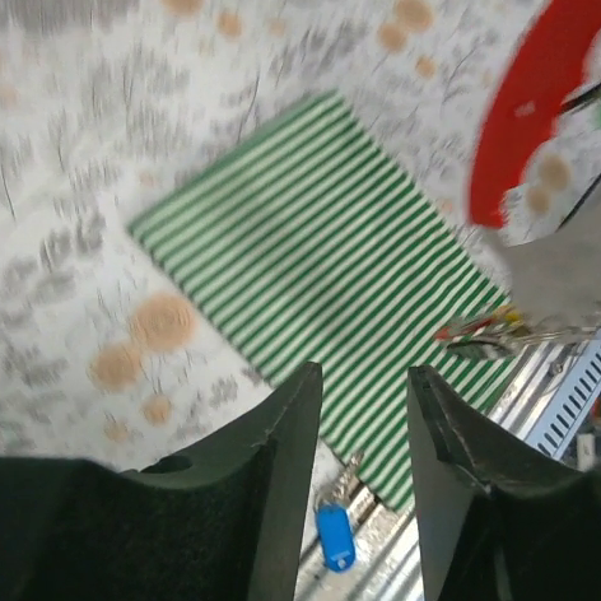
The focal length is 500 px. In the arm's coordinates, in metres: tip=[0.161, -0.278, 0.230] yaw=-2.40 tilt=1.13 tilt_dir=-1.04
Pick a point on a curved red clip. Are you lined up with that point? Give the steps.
Curved red clip: pixel (546, 69)
Spot straight below the gripper: (241, 398)
Gap right in the image ~ 0.055 m
Gap up in the image ~ 0.102 m
Image right, in the arm's axes = (cos(yaw), sin(yaw)) = (cos(-2.40), sin(-2.40)) = (-0.737, -0.675)
Image up, in the arm's axes = (-sin(yaw), cos(yaw)) = (0.675, -0.737)
Move = gap right * image right + gap up * image up = 0.055 * (-0.737, -0.675) + 0.102 * (0.675, -0.737) = (0.028, -0.112) m
New position = tip + move = (0.161, -0.278) + (0.028, -0.112) = (0.189, -0.390) m
Length of the move = sqrt(0.028**2 + (-0.112)**2) = 0.115 m
Lined up (within 0.02 m)? 0.115 >= 0.02, so no
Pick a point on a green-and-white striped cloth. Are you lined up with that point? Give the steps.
Green-and-white striped cloth: pixel (303, 242)
Spot straight below the gripper: (241, 398)
Gap right in the image ~ 0.038 m
Gap up in the image ~ 0.116 m
Image right, in the arm's axes = (cos(yaw), sin(yaw)) = (cos(-2.40), sin(-2.40)) = (-0.737, -0.675)
Image up, in the arm's axes = (-sin(yaw), cos(yaw)) = (0.675, -0.737)
Move = gap right * image right + gap up * image up = 0.038 * (-0.737, -0.675) + 0.116 * (0.675, -0.737) = (0.050, -0.111) m
New position = tip + move = (0.161, -0.278) + (0.050, -0.111) = (0.211, -0.389) m
Length of the move = sqrt(0.050**2 + (-0.111)**2) = 0.122 m
Lined up (within 0.02 m)? 0.122 >= 0.02, so no
